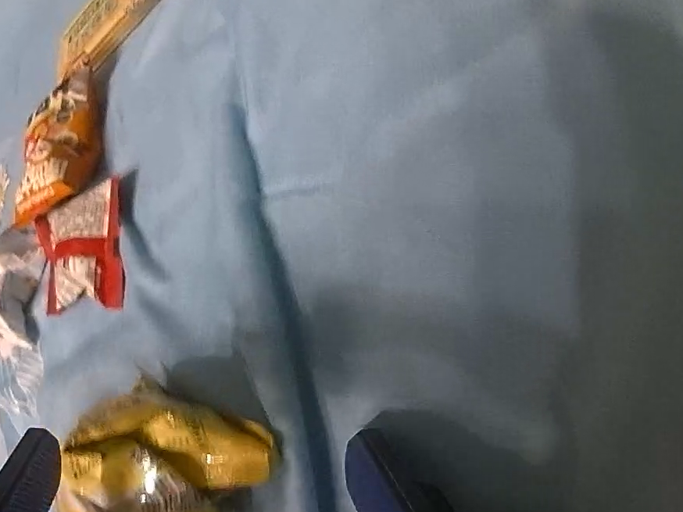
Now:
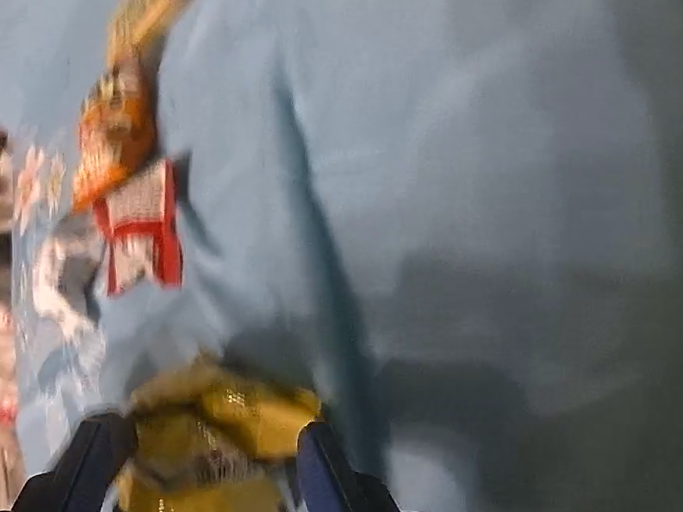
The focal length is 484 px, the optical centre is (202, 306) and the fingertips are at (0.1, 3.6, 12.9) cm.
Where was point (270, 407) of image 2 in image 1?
[218, 437]
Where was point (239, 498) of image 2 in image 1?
out of view
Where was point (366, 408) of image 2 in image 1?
[318, 438]
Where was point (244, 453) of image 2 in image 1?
[191, 484]
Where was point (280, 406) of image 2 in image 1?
[229, 436]
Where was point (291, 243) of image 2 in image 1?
[240, 268]
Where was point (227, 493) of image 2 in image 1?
out of view
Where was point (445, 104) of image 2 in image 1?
[406, 129]
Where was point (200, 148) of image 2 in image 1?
[147, 167]
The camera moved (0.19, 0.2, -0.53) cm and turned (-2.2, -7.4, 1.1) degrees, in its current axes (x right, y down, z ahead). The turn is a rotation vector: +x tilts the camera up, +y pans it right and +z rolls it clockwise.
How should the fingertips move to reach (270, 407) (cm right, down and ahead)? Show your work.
In image 1: (218, 437)
Lens distortion: too large to triangulate
Estimated depth ≈ 14.3 cm
Right of the camera = (x − centre x) × depth ÷ focal length = (270 − 202) × 14.3 ÷ 484 = 2.0 cm
Down from the camera = (y − centre y) × depth ÷ focal length = (407 − 306) × 14.3 ÷ 484 = 3.0 cm
Offset = (right, down, depth) − fingertips = (2.0, 3.0, 14.3) − (0.1, 3.6, 12.9) = (1.9, -0.6, 1.4) cm
Would closing now pinch that exact spot? maybe
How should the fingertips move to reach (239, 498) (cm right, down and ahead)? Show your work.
In image 1: out of view, so can't triangulate
Estimated depth ≈ 14.6 cm
Right of the camera ≈ 1.2 cm
Down from the camera ≈ 6.1 cm
Offset = (right, down, depth) − fingertips = (1.2, 6.1, 14.6) − (0.1, 3.6, 12.9) = (1.1, 2.5, 1.7) cm
Would closing now pinch that exact spot? no
